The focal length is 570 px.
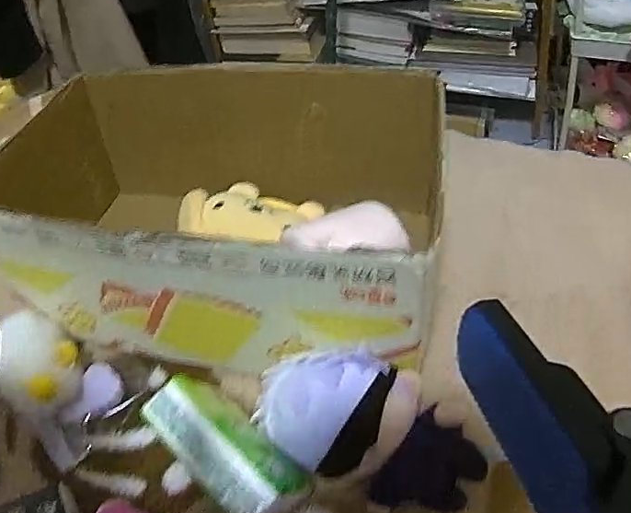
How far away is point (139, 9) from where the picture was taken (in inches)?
45.28

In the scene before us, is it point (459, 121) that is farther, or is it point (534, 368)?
point (459, 121)

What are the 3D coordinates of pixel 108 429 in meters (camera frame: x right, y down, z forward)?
(-0.115, 0.105, 0.305)

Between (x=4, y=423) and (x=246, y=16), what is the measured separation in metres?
0.949

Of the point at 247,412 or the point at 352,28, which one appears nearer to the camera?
the point at 247,412

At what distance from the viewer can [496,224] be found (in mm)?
383

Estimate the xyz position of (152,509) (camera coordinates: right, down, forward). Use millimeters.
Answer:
(-79, 137, 270)

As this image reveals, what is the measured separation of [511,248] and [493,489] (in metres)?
0.164

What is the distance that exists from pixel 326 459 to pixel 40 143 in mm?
256

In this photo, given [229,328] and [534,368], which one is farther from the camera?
[229,328]

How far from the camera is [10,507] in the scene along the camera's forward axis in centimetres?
25.1

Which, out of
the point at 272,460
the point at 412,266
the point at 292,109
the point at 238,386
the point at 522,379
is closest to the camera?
the point at 522,379

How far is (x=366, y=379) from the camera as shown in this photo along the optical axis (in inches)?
9.79

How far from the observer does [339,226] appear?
0.276 metres

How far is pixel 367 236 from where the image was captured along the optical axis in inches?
10.65

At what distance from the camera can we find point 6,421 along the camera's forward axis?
30.3cm

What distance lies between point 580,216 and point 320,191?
18.9cm

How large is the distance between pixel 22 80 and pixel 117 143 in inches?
34.15

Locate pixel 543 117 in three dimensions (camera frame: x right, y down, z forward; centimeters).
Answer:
(46.3, -25.6, 105.3)

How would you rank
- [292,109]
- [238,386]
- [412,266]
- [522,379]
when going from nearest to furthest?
[522,379] → [412,266] → [238,386] → [292,109]

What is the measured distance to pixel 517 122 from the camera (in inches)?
43.10

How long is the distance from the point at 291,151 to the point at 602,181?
9.57 inches

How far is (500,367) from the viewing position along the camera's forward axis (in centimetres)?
9.8
